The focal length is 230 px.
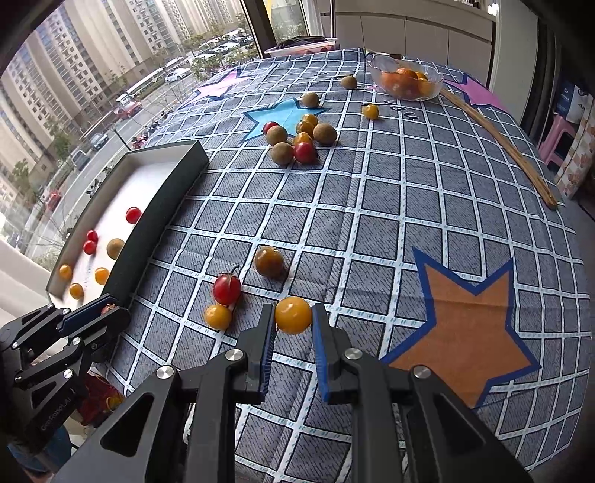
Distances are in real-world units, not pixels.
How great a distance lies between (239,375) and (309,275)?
0.348 feet

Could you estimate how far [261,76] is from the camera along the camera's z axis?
414 mm

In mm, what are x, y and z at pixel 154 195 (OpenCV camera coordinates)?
(-147, -63, 208)

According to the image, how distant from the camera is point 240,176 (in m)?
0.244

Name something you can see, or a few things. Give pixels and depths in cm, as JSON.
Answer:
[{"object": "yellow cherry tomato", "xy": [293, 315], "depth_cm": 11.5}]

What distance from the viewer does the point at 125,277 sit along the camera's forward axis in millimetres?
192

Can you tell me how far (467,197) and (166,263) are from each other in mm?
310

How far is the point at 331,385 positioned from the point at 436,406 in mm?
39

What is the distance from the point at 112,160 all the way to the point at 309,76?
3.824 meters

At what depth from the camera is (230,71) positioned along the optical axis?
0.486m

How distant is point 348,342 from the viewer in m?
0.089

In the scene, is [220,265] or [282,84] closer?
[220,265]

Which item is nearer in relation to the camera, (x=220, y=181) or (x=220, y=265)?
(x=220, y=265)

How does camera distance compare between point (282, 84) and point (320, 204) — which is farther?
point (282, 84)

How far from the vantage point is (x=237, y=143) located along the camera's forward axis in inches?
11.06

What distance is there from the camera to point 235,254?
0.640ft

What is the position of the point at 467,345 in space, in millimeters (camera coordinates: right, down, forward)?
(125, 66, 118)

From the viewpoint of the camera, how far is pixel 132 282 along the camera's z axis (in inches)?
8.00
